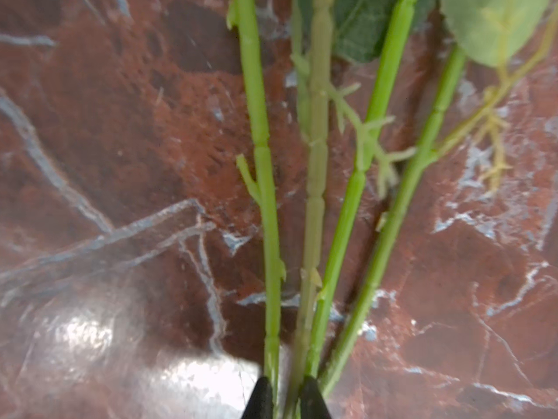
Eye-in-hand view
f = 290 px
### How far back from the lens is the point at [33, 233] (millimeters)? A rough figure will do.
79 millimetres

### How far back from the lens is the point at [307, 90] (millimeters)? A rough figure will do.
87 millimetres

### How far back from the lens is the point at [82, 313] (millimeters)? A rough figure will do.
86 millimetres

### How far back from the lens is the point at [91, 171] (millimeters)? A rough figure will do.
80 millimetres

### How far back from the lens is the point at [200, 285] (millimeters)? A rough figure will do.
92 millimetres

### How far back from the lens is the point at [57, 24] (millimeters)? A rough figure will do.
72 millimetres

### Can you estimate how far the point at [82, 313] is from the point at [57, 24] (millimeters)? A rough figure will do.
71 millimetres

